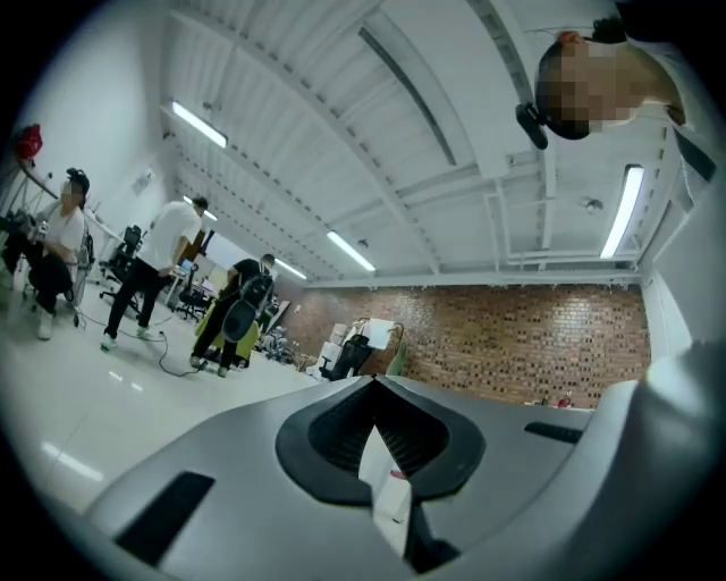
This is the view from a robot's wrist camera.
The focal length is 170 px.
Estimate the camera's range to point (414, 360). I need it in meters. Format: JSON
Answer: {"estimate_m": 2.67}
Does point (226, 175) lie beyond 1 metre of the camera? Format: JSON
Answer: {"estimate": true}
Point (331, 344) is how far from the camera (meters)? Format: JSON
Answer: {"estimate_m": 3.64}
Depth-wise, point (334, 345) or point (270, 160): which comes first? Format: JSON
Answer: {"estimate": "point (270, 160)"}
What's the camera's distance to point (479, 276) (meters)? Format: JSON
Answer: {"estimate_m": 2.63}
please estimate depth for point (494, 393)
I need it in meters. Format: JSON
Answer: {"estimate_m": 1.74}
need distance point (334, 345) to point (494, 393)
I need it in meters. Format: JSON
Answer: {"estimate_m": 3.03}
